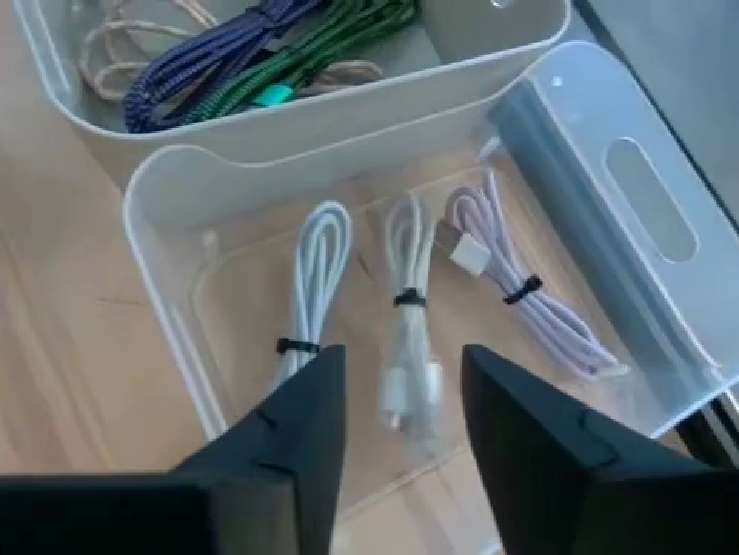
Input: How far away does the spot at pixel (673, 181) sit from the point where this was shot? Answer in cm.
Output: 19.9
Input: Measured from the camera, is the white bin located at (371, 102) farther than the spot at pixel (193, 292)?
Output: no
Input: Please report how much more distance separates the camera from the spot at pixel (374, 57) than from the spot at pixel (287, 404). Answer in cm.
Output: 18.0
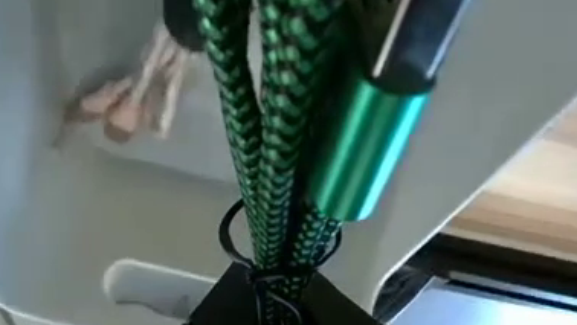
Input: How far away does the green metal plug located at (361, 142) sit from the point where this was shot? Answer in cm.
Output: 6.5
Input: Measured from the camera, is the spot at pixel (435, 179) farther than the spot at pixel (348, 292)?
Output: no
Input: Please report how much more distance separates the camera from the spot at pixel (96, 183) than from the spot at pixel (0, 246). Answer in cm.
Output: 3.0
